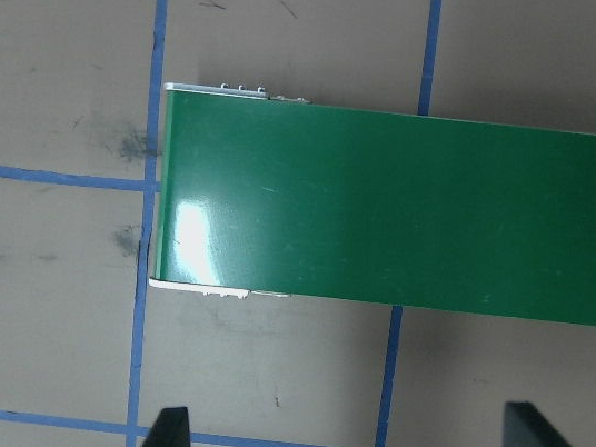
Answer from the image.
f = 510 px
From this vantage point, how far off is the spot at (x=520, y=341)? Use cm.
48.0cm
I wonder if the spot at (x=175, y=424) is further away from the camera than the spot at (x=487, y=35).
Nope
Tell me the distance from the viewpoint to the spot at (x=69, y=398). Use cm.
50.0cm
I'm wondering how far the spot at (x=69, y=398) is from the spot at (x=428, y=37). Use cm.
47.9cm
